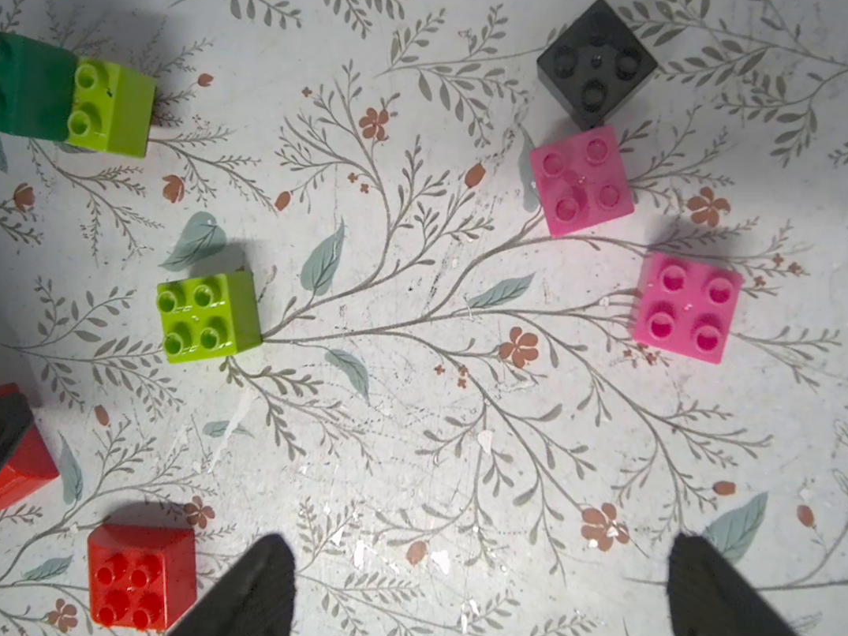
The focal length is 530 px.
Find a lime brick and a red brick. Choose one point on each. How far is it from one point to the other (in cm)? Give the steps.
Lime brick: pixel (207, 317), depth ≈ 21.7 cm
Red brick: pixel (142, 574), depth ≈ 22.2 cm
Difference in the image plane ≈ 10.5 cm
Depth difference = 22.2 - 21.7 = 0.5 cm
Straight-line distance = sqrt(difference in the image plane^2 + depth difference^2) = sqrt(10.5^2 + 0.5^2) = 10.5 cm
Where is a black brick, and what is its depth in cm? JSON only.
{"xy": [598, 62], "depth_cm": 19.1}
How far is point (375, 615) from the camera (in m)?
0.230
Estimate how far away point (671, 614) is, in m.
0.096
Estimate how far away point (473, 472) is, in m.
0.222
